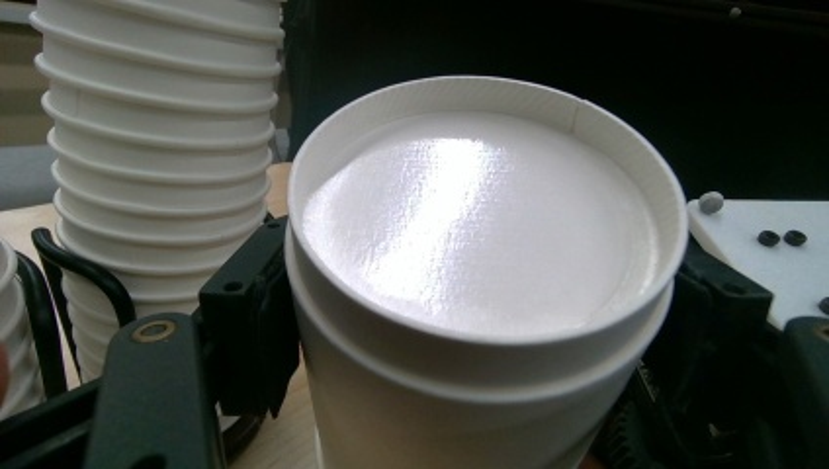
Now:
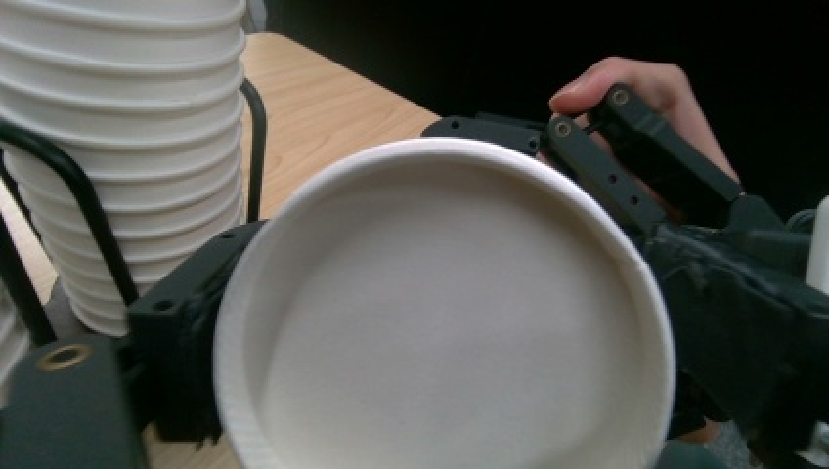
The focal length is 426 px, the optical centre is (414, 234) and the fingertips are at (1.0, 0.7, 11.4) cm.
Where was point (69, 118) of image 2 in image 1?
[124, 250]
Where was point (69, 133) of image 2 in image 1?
[122, 263]
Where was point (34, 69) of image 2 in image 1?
[105, 214]
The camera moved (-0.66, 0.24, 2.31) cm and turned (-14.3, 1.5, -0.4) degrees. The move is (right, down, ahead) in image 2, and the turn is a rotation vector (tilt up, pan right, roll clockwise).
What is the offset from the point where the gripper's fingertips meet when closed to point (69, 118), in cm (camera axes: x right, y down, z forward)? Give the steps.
Same point in image 1: (124, 250)
Lens distortion: small
Without the rotation = (124, 250) rotated by (14.3, -1.5, 0.4) degrees = (101, 139)
Parallax in x = 101 - 69 = 32 px
Pixels from centre = 101 - 414 = -313 px
Depth = (focal length * move right - pixels from centre * move ahead) / parallax = (426 * (-0.66) - (-313) * 2.31) / 32 = (-281.16 - (-723.03)) / 32 = 441.87 / 32 = 13.8 cm
Right of the camera = (x - centre x) * depth / focal length = (69 - 414) * 13.8 / 426 = -11.2 cm
Down from the camera = (y - centre y) * depth / focal length = (118 - 234) * 13.8 / 426 = -3.8 cm
From the fingertips = (right, down, depth) - fingertips = (-11.2, -3.8, 13.8) - (1.0, 0.7, 11.4) = (-12.2, -4.5, 2.4) cm
Between the fingers? no
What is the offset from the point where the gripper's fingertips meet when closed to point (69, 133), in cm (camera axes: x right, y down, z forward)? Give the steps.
Same point in image 1: (122, 263)
Lens distortion: small
Without the rotation = (122, 263) rotated by (14.3, -1.5, 0.4) degrees = (101, 153)
Parallax in x = 101 - 69 = 32 px
Pixels from centre = 101 - 414 = -313 px
Depth = (focal length * move right - pixels from centre * move ahead) / parallax = (426 * (-0.66) - (-313) * 2.31) / 32 = (-281.16 - (-723.03)) / 32 = 441.87 / 32 = 13.8 cm
Right of the camera = (x - centre x) * depth / focal length = (69 - 414) * 13.8 / 426 = -11.2 cm
Down from the camera = (y - centre y) * depth / focal length = (133 - 234) * 13.8 / 426 = -3.3 cm
From the fingertips = (right, down, depth) - fingertips = (-11.2, -3.3, 13.8) - (1.0, 0.7, 11.4) = (-12.2, -4.0, 2.4) cm
Between the fingers? no
